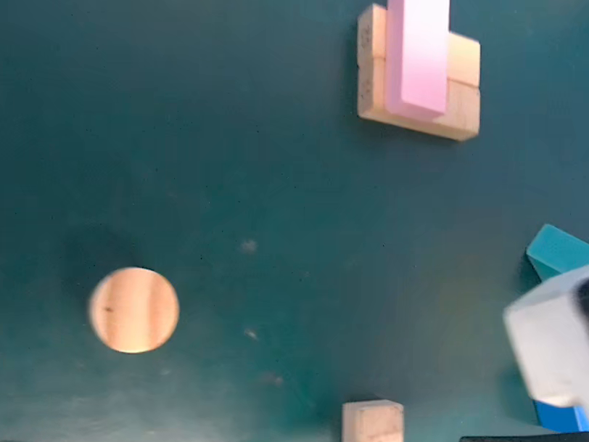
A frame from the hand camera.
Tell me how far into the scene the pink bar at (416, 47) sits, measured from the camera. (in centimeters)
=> The pink bar at (416, 47) sits about 24.3 cm away.
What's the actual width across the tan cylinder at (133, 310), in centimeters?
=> About 3.2 cm.
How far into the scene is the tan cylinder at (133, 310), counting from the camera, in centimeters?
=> Looks like 18.1 cm.
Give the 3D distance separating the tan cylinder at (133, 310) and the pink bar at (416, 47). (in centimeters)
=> About 18.0 cm.
